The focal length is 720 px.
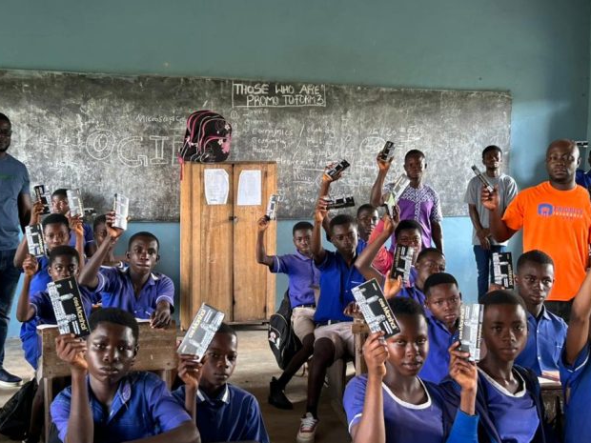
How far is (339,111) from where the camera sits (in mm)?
6424

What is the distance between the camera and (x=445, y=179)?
681 centimetres

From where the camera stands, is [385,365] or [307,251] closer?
[385,365]

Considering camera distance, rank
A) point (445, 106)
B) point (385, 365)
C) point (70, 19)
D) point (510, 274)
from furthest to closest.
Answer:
1. point (445, 106)
2. point (70, 19)
3. point (510, 274)
4. point (385, 365)

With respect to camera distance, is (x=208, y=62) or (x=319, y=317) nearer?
(x=319, y=317)

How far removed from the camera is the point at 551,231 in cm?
344

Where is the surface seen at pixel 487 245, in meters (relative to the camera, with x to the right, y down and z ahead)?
(1.55, 0.19, 5.82)

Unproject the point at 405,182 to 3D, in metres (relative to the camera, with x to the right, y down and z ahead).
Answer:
(0.55, -0.20, 3.62)

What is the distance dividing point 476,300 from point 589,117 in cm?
217

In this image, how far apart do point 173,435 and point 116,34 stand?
455 cm

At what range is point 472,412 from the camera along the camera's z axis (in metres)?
1.82

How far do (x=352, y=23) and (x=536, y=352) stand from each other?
4459 millimetres

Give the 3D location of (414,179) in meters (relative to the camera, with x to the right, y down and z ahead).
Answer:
(0.89, -0.31, 5.43)

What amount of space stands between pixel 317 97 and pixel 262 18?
82 cm

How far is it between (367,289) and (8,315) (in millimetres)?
3159

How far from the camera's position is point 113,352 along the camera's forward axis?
2.00 metres

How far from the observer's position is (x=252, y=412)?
2229mm

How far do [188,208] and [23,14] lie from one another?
1927mm

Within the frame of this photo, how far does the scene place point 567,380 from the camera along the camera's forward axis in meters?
2.21

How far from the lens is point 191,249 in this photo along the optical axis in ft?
19.2

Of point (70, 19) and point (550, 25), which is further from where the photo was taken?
point (550, 25)

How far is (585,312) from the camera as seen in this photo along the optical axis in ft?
7.33

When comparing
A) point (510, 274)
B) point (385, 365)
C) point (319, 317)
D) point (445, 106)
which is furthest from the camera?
point (445, 106)
